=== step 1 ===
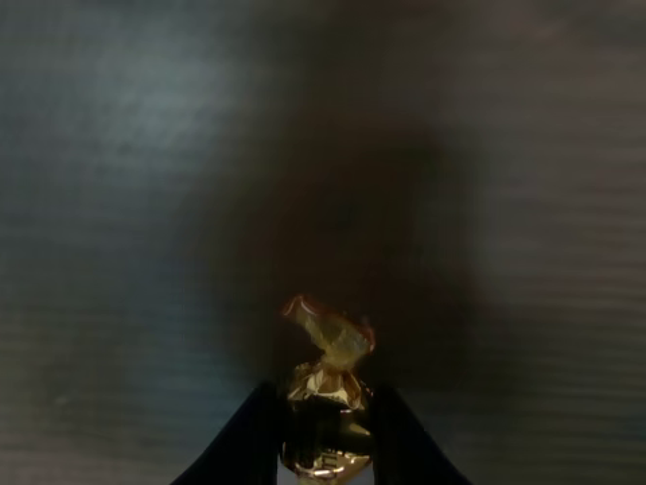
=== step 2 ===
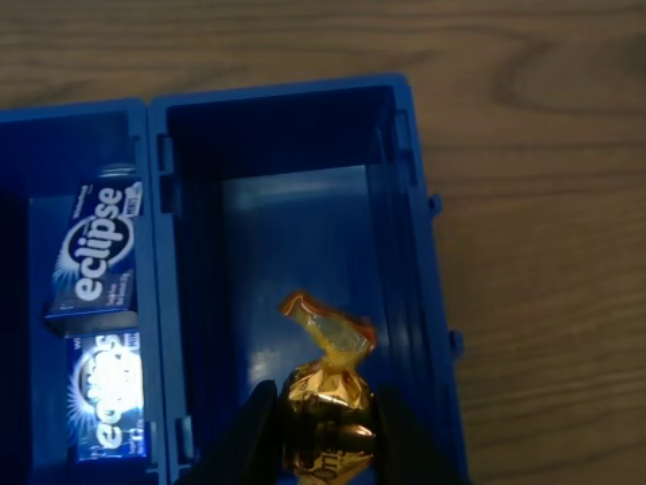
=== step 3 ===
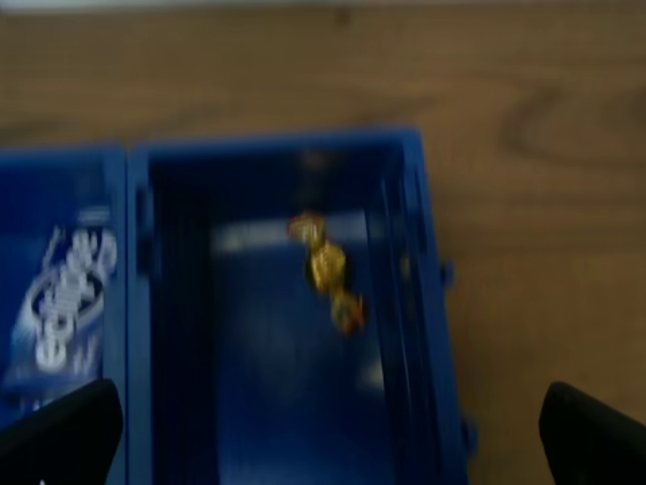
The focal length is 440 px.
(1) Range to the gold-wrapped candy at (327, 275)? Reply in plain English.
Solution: The image puts the gold-wrapped candy at (327, 275) at a depth of 0.213 m.
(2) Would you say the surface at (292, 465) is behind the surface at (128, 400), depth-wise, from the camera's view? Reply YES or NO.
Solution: YES
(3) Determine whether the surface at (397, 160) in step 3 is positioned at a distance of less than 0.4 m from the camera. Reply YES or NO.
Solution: YES
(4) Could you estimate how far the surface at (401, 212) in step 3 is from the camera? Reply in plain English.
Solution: The surface at (401, 212) in step 3 lies at roughly 0.158 m from the camera.
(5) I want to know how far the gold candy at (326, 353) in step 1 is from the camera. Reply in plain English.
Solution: The gold candy at (326, 353) in step 1 is at a depth of 0.094 m.
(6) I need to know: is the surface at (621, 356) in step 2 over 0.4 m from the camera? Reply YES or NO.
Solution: NO
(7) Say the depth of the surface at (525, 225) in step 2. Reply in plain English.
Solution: The surface at (525, 225) in step 2 lies at roughly 0.249 m from the camera.
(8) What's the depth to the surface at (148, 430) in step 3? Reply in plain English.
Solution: The distance from the camera to the surface at (148, 430) in step 3 is 0.131 m.
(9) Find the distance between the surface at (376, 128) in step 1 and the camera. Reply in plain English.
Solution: The distance between the camera and the surface at (376, 128) in step 1 comes out to 0.092 m.
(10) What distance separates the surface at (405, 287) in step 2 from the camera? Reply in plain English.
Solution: From where the picture was taken, the surface at (405, 287) in step 2 is about 0.180 m away.
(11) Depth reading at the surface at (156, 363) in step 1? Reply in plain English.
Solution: The camera is separated from the surface at (156, 363) in step 1 by 0.107 m.
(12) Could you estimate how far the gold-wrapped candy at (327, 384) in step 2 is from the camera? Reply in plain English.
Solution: The camera is separated from the gold-wrapped candy at (327, 384) in step 2 by 0.097 m.
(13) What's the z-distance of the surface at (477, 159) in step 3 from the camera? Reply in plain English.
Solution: In camera coordinates, the surface at (477, 159) in step 3 has a depth of 0.247 m.
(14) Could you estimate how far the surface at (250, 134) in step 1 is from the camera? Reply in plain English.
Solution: Looking through the camera, the surface at (250, 134) in step 1 is about 0.093 m away.
